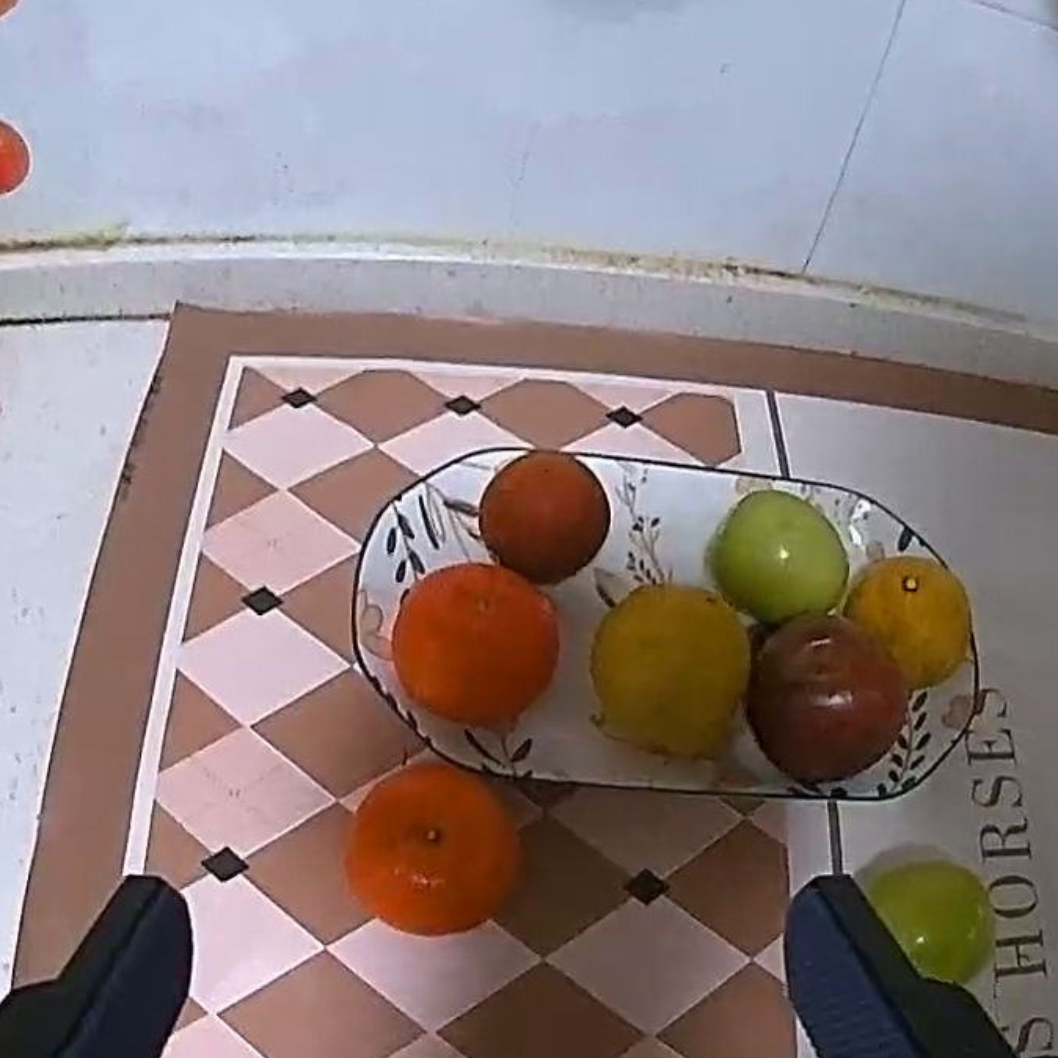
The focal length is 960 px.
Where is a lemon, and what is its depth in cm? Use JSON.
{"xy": [672, 656], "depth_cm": 34.8}
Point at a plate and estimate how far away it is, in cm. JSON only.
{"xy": [663, 507], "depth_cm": 43.7}
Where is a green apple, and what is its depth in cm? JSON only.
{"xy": [776, 550], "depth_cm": 38.1}
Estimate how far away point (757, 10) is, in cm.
34.4
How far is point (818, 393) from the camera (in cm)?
50.1
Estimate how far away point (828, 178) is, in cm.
42.4
